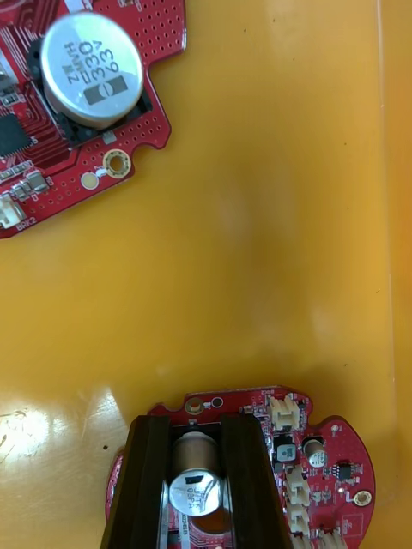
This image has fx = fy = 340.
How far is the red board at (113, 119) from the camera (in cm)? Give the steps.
True size ≈ 3.0 cm
Edges: (19, 119), (166, 119)
Apparent size = 166 - 19 = 147 px
Depth = focal length · true size / apparent size = 340 · 3.0 / 147 = 6.9 cm
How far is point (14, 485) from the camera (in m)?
0.100
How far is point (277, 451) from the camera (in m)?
0.102
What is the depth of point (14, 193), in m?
0.066
